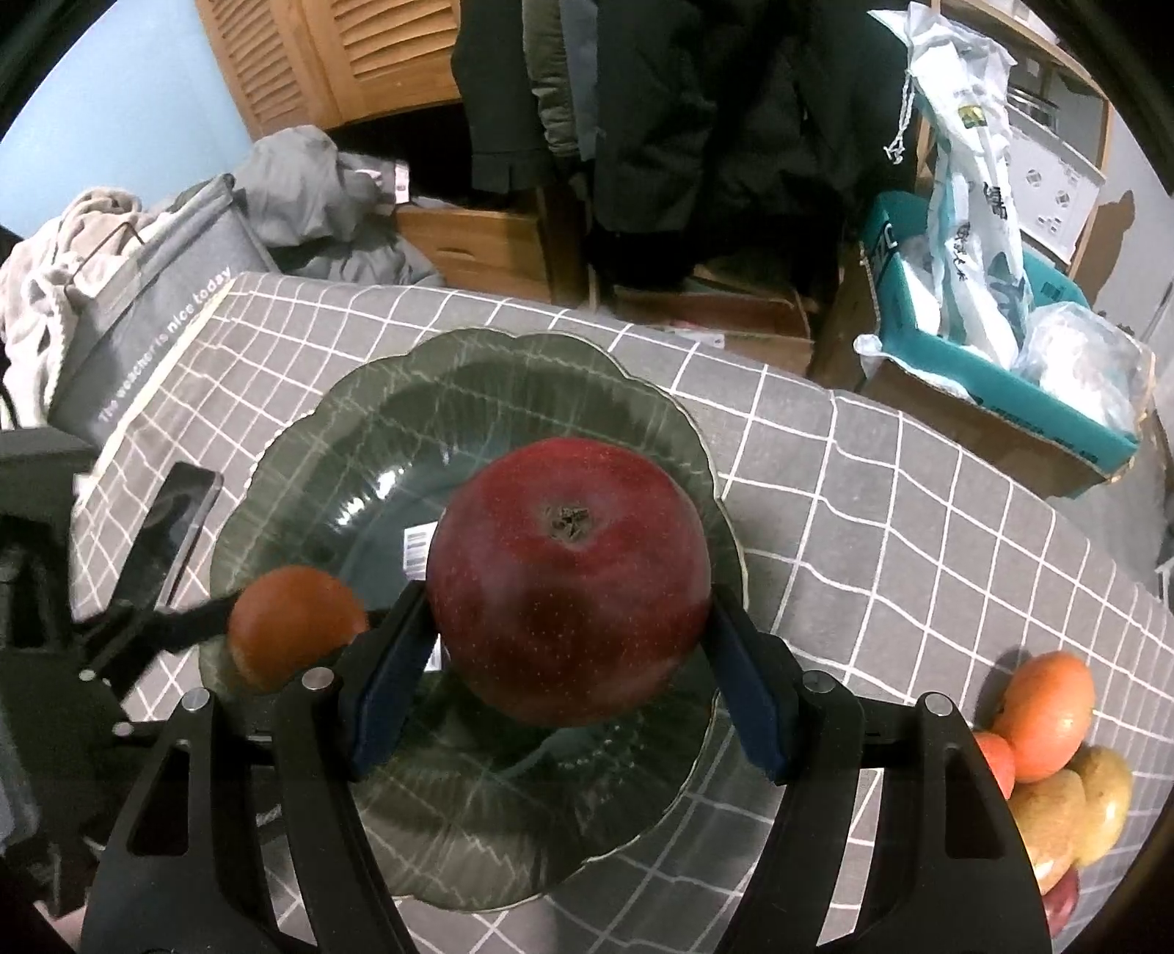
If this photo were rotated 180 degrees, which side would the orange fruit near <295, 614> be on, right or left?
right
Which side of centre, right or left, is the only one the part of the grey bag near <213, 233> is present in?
left
